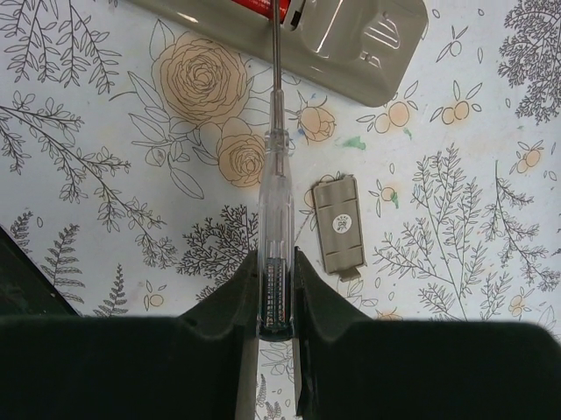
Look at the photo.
Length of the straight line joining the surface at (259,101) and the surface at (295,34)? (in centimeters) Tell me briefly.
Approximately 3 cm.

Depth reading at the surface at (295,34)? (in centimeters) Answer in a sentence.
I'd estimate 14 cm.

From the camera, how far is the surface at (259,101)? (in centimeters) Tell me briefly.
16 cm or so.

